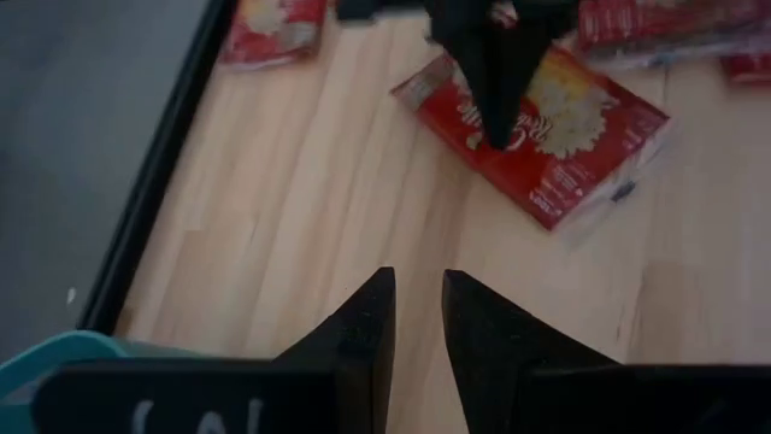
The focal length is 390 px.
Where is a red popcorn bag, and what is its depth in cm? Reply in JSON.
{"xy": [576, 156], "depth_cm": 24.6}
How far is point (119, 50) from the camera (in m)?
1.819
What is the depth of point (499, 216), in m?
0.262
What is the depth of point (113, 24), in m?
1.896
